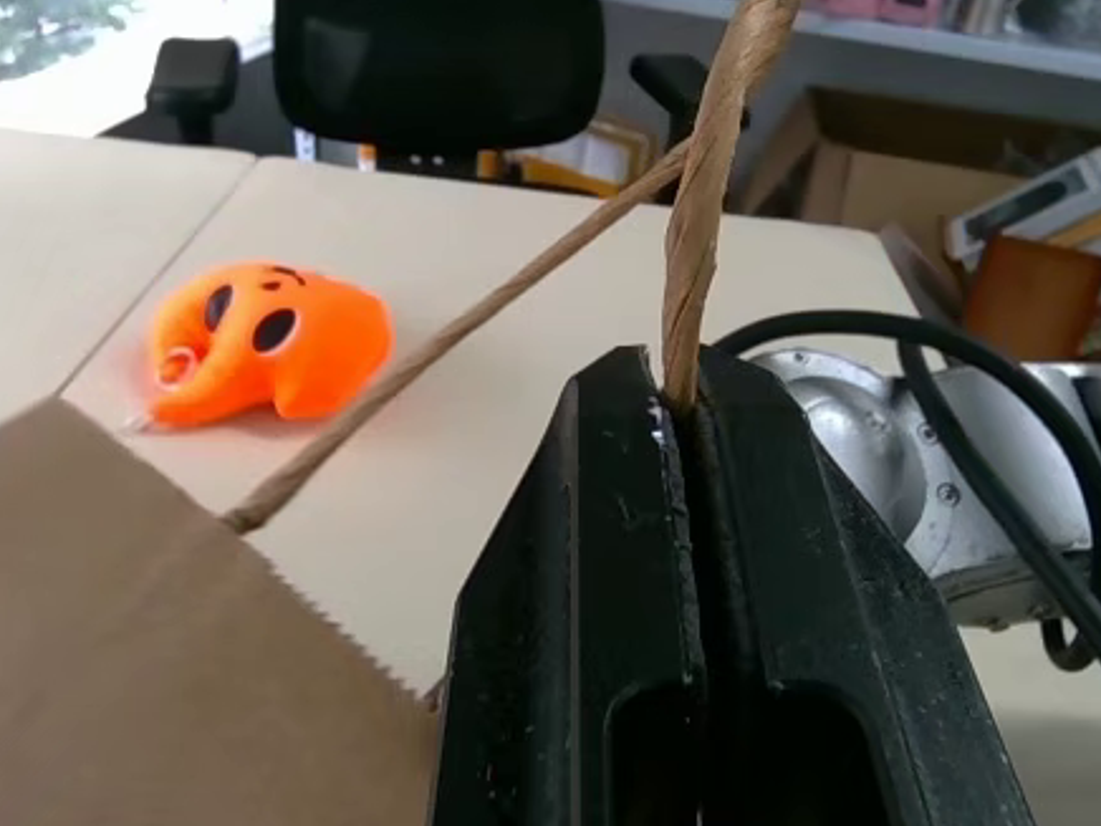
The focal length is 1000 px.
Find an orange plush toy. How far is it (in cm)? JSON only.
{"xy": [258, 334], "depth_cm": 39.2}
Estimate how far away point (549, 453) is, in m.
0.078
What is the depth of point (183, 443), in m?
0.383
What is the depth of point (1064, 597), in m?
0.201
